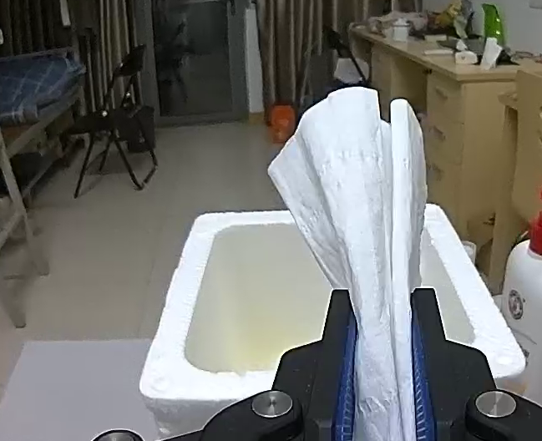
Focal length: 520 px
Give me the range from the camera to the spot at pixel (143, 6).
3518 mm
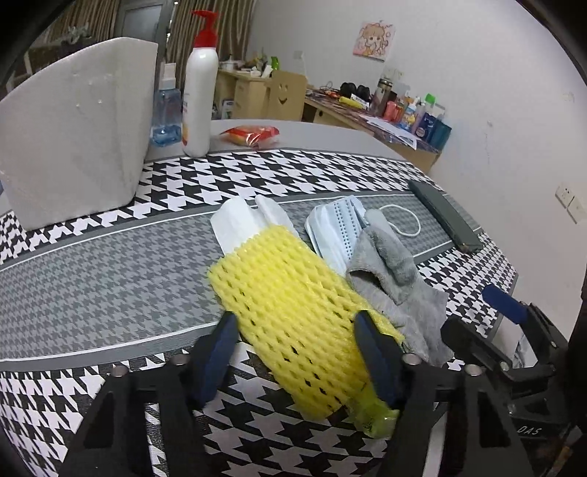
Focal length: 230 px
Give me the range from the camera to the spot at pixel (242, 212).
166 mm
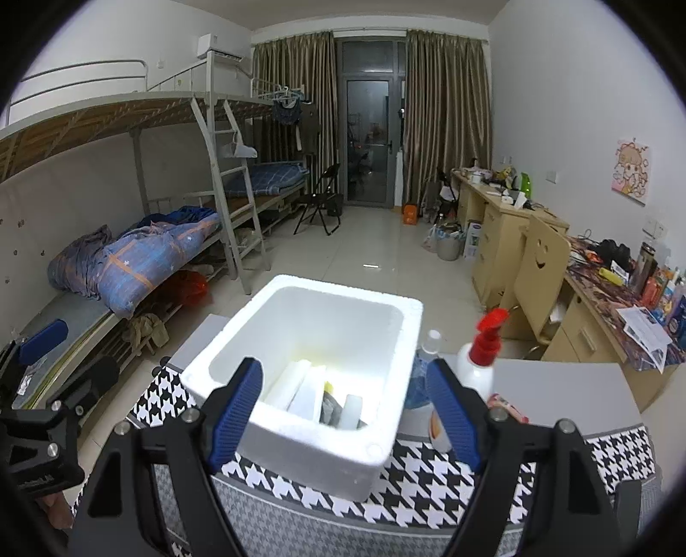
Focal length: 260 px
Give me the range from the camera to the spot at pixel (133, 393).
1038 mm
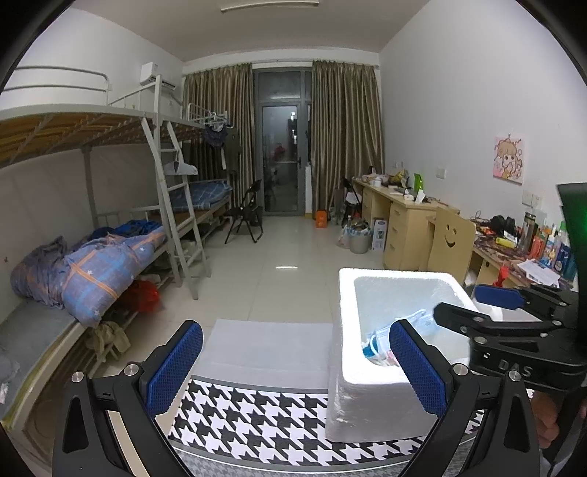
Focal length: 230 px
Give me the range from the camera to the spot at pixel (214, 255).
2462 mm
